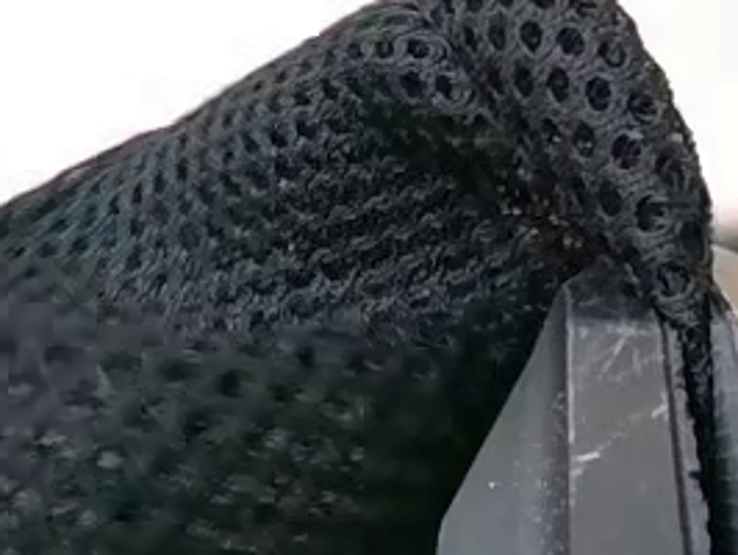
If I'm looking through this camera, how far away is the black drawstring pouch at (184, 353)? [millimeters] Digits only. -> 83
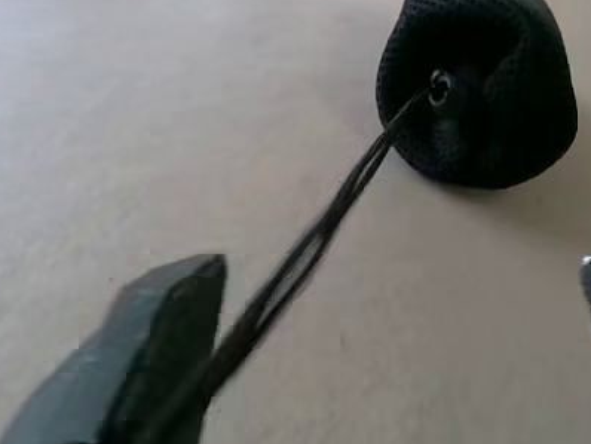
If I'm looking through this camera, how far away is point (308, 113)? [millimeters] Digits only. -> 225
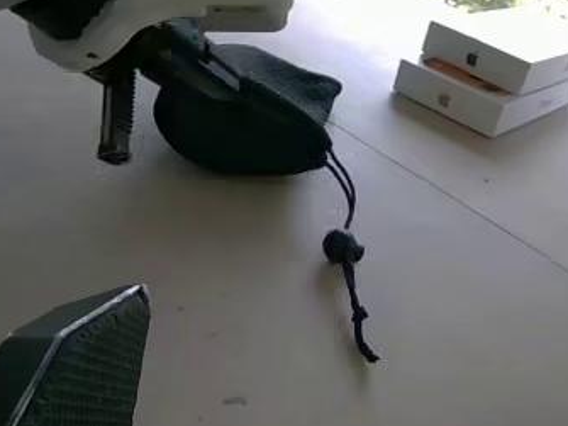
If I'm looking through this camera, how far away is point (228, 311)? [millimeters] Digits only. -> 268
